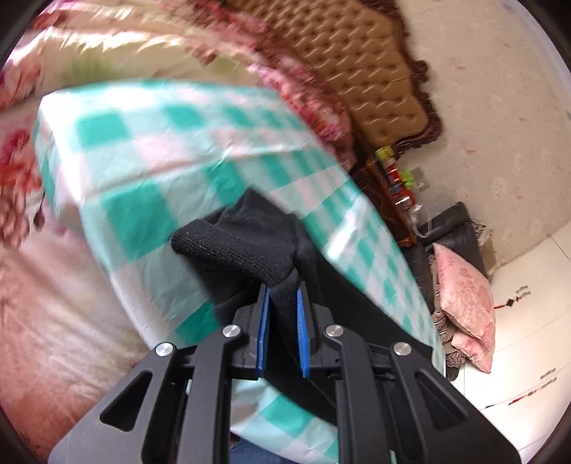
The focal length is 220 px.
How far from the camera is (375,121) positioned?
1.237 metres

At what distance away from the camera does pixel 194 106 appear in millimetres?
258

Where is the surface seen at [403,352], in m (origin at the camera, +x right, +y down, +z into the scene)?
(0.041, 0.041, 0.060)

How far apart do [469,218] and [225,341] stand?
5.636 feet

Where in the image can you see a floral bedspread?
(106, 50)

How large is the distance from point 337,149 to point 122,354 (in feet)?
3.850

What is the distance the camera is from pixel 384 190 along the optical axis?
3.598 feet

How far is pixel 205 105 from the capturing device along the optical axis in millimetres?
277

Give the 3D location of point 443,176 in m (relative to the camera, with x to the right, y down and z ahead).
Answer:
(1.148, -0.424, 1.257)

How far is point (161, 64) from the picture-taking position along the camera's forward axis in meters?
0.286

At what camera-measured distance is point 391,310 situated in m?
0.421

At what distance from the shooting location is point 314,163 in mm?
484

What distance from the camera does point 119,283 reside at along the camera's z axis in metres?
0.117

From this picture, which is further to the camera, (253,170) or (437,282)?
(437,282)

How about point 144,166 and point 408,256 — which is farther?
point 408,256

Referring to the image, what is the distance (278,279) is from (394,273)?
20.26 inches

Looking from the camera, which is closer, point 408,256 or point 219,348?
point 219,348

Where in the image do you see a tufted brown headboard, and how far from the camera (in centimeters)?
(357, 61), 107.4 centimeters

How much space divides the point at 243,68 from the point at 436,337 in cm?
114.7
